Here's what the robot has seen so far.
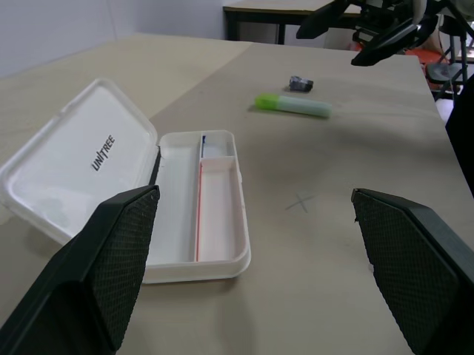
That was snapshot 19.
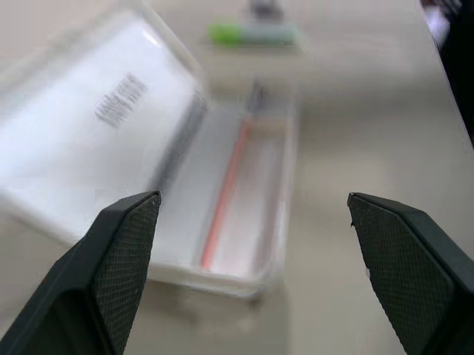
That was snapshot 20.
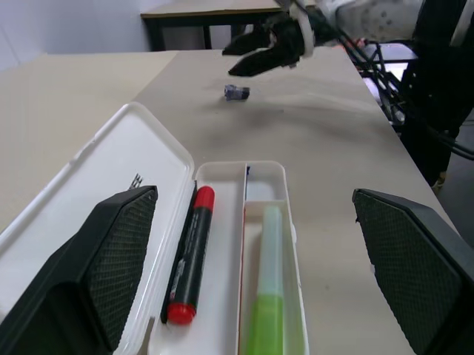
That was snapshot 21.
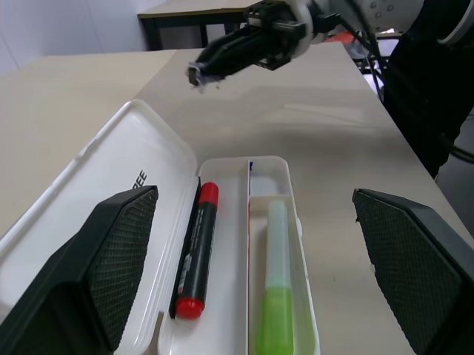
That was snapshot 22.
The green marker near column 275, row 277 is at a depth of 17.7cm.
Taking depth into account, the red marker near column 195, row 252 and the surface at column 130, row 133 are 9.6cm apart.
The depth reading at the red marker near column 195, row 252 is 19.8cm.
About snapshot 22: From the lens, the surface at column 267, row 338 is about 15.0cm away.
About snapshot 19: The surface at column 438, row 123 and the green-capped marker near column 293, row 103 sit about 18.7cm from each other.
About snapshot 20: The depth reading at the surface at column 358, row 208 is 9.7cm.
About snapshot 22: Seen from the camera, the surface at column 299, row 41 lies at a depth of 25.9cm.
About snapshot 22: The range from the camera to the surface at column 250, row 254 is 21.7cm.
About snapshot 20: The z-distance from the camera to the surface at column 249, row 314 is 14.0cm.
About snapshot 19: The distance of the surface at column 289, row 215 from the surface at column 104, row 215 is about 17.9cm.
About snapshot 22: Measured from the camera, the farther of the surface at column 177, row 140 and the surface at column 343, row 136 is the surface at column 343, row 136.
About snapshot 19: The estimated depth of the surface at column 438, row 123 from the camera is 37.0cm.
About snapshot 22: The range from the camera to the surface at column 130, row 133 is 20.8cm.
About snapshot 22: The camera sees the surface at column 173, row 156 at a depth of 24.5cm.
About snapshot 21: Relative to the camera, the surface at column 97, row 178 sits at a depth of 16.7cm.
